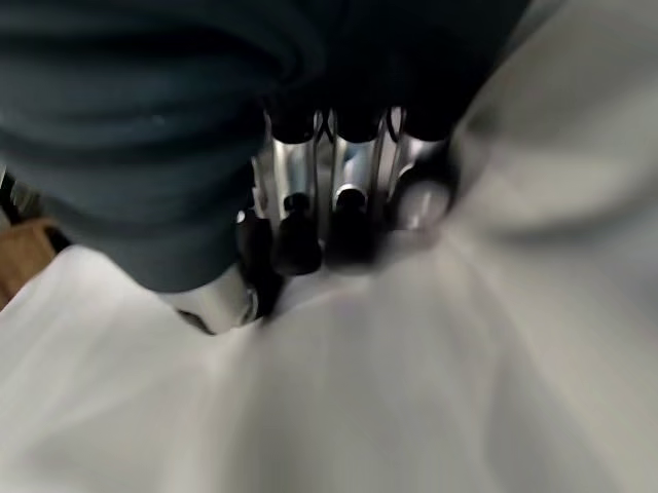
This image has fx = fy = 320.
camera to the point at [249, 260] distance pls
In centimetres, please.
11.2
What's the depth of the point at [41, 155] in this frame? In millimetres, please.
65
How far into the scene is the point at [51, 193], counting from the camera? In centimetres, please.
6.6
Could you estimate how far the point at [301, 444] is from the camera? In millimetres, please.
88
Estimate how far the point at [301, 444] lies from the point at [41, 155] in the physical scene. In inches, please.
3.6
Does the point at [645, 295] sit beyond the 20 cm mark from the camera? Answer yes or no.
No
